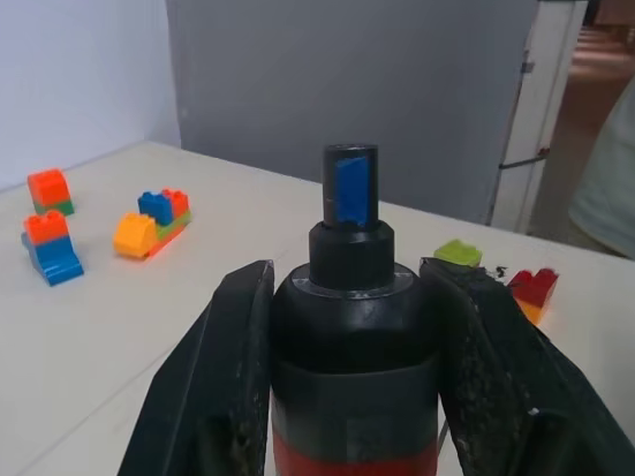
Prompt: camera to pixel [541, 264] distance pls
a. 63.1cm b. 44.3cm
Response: b. 44.3cm

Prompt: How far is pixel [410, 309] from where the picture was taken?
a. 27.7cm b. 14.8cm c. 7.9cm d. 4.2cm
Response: c. 7.9cm

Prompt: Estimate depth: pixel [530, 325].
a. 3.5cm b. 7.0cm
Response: b. 7.0cm

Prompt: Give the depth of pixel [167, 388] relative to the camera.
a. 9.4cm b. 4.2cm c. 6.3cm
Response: c. 6.3cm

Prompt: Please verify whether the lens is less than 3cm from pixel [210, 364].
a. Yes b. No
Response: b. No

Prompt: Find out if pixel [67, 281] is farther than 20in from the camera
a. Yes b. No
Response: b. No

